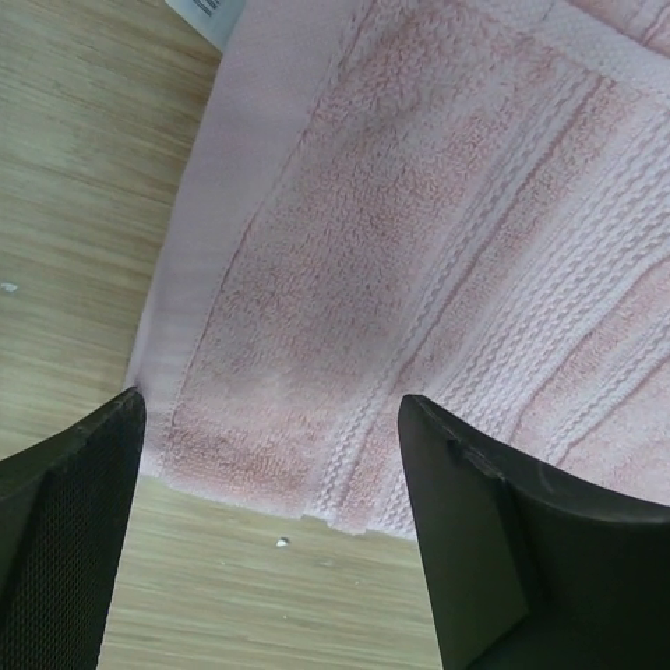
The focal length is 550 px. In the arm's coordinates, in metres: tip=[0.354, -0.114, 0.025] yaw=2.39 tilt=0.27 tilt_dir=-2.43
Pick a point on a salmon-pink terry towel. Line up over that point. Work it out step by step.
Salmon-pink terry towel: pixel (462, 203)
Where the gripper would land: (275, 376)
Error right in the image ≈ 0.046 m
Error up in the image ≈ 0.051 m
Image right, in the arm's axes = (cos(yaw), sin(yaw)) = (cos(2.39), sin(2.39)) = (-0.731, 0.683)
Image up, in the arm's axes = (-sin(yaw), cos(yaw)) = (-0.683, -0.731)
Move = error right * image right + error up * image up = 0.046 * (-0.731, 0.683) + 0.051 * (-0.683, -0.731) = (-0.068, -0.006) m
Target = tip + move = (0.354, -0.114) + (-0.068, -0.006) = (0.286, -0.120) m
Distance to move = sqrt((-0.068)^2 + (-0.006)^2) = 0.068 m
Already lined up (within 0.02 m)? 0.068 >= 0.02, so no
